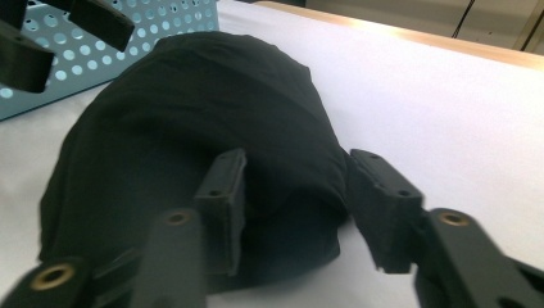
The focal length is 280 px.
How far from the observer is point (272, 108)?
0.129m

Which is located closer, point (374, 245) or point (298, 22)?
point (374, 245)

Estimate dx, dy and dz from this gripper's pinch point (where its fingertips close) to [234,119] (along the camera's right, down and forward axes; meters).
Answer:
(-0.025, -0.021, 0.005)

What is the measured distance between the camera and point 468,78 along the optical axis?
26.6cm

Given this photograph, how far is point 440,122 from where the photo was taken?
0.720 ft

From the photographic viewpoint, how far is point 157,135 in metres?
0.109

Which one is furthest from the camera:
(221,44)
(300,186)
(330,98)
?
(330,98)

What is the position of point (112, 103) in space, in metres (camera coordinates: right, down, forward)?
(-0.065, -0.020, 0.113)

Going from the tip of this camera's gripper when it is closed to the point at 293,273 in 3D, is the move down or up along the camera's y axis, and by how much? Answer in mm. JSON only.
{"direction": "down", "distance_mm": 51}

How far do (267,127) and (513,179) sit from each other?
165 millimetres

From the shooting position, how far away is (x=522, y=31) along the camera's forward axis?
1.058 meters

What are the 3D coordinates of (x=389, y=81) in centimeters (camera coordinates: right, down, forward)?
(11.5, -7.0, 27.1)

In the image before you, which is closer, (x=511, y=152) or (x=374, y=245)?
(x=374, y=245)

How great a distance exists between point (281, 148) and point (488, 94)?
23.7cm

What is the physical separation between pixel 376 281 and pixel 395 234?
7.6 centimetres

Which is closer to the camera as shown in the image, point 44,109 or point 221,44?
point 221,44

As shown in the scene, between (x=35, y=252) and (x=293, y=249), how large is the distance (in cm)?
14.6

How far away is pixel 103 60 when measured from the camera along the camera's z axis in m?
0.285

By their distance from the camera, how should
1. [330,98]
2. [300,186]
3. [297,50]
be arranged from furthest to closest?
[297,50] > [330,98] > [300,186]

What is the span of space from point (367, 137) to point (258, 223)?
0.456ft

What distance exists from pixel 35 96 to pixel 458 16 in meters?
1.430

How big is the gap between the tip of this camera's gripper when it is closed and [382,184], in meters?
0.042

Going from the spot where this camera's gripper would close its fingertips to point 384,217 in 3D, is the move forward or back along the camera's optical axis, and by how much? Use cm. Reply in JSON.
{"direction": "back", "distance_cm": 3.9}

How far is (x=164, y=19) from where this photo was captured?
310mm

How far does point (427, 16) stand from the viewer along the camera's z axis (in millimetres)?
1217

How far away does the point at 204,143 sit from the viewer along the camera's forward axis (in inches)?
4.18

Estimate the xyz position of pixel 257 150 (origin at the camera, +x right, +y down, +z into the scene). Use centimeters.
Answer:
(-0.5, -0.1, 10.4)
